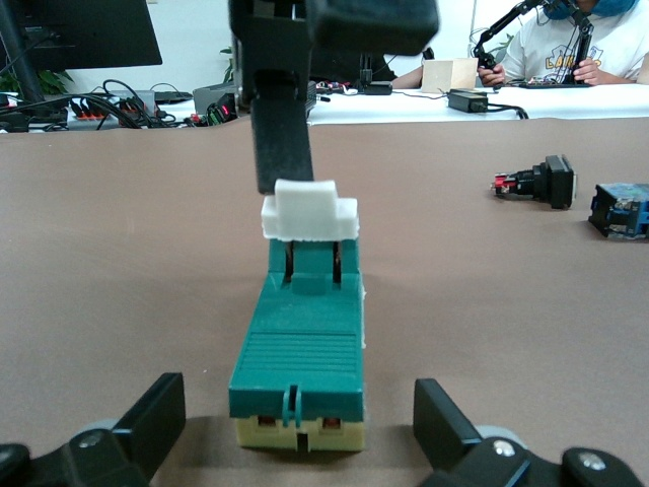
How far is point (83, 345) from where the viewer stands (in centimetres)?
18.6

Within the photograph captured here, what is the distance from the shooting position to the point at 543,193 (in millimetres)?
336

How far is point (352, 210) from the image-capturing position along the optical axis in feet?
0.554

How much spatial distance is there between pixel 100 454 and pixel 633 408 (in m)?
0.180

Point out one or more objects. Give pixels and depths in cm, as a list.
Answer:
- load switch [300,355]: 13.5 cm

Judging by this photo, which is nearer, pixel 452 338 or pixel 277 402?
pixel 277 402

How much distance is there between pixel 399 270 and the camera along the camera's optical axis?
24.2cm

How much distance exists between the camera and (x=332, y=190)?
0.526 ft

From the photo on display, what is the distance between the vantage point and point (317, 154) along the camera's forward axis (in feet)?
1.636

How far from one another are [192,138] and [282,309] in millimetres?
534

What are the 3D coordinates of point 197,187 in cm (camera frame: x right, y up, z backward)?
(-13.2, 6.1, -39.7)

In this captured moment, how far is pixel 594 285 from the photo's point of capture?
0.222 metres

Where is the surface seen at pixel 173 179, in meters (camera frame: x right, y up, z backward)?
(-0.166, 0.074, -0.423)

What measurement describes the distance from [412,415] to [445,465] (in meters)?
0.060

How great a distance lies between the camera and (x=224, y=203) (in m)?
0.353

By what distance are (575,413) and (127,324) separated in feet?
0.669

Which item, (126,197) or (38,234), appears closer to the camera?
(38,234)

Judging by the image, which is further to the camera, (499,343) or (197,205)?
(197,205)
